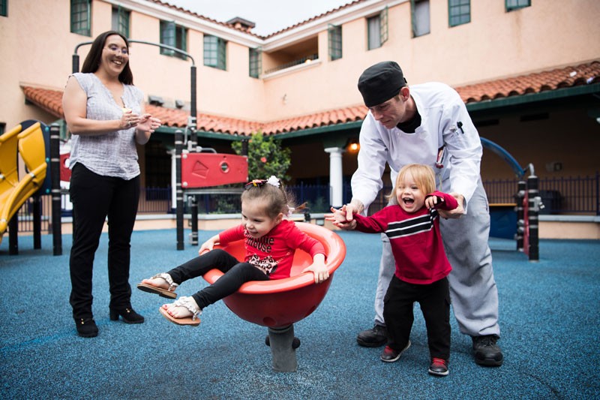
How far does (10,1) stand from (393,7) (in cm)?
1114

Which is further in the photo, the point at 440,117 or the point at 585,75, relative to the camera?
the point at 585,75

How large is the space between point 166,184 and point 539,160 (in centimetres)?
1223

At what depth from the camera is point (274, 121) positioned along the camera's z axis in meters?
16.0

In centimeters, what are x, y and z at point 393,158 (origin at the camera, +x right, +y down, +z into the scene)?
(56, -25, 246)

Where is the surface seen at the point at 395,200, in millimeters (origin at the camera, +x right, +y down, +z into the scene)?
(565, 0, 2412)

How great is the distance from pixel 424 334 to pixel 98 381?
1.94 meters

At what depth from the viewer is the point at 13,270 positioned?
192 inches

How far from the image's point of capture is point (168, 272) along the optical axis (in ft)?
6.66

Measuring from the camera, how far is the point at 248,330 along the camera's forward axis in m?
2.78

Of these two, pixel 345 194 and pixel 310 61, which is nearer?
pixel 345 194

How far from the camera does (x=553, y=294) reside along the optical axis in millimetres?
3764

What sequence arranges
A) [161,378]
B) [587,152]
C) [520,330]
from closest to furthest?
1. [161,378]
2. [520,330]
3. [587,152]

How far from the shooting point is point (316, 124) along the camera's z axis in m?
12.1

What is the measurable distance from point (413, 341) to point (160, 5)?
1443 centimetres

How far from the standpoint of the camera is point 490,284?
235 cm

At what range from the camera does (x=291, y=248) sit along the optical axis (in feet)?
7.11

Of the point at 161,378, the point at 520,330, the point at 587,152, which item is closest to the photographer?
the point at 161,378

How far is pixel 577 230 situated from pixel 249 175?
869cm

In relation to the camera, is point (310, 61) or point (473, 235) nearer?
point (473, 235)

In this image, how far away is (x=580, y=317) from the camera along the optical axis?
2990 mm

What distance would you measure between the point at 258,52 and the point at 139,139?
14629 mm

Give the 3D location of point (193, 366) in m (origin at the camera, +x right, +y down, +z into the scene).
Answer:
(-0.56, 0.88, 2.16)
